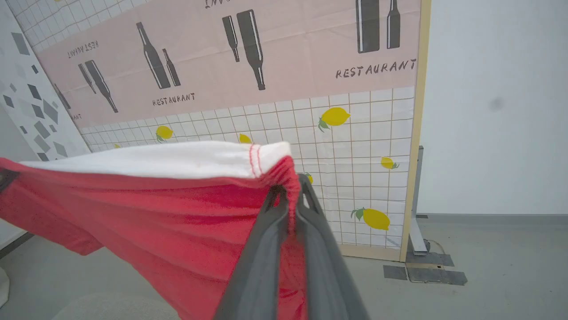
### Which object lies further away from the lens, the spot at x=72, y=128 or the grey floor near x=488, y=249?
spot at x=72, y=128

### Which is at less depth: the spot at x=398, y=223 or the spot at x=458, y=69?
spot at x=458, y=69

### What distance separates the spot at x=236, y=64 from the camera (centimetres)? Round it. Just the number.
53

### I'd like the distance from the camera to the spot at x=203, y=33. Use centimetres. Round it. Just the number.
52

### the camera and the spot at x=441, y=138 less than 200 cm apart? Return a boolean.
True

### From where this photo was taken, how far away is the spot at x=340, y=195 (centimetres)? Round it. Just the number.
64

